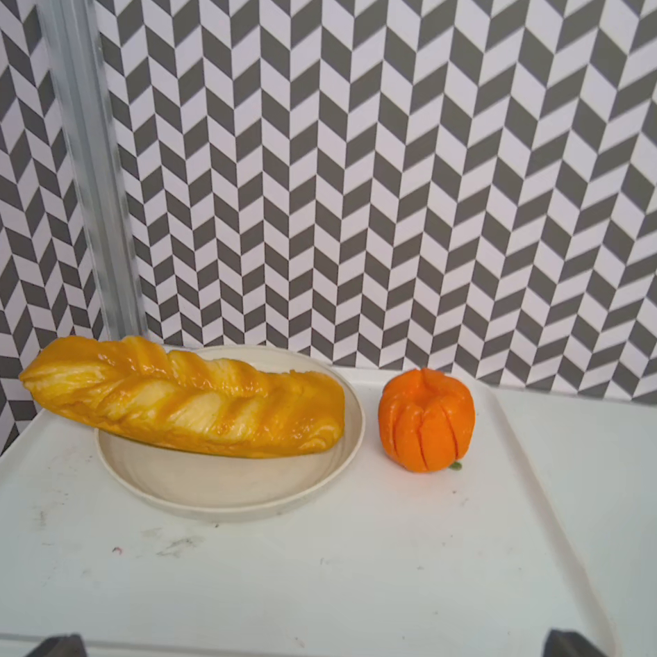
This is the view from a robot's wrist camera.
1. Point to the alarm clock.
alarm clock not found
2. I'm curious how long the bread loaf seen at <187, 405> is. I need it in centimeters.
roughly 23.0 centimeters
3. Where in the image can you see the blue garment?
no blue garment visible
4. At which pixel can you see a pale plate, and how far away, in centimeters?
<225, 492>, 32.0 centimeters
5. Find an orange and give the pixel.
<427, 419>
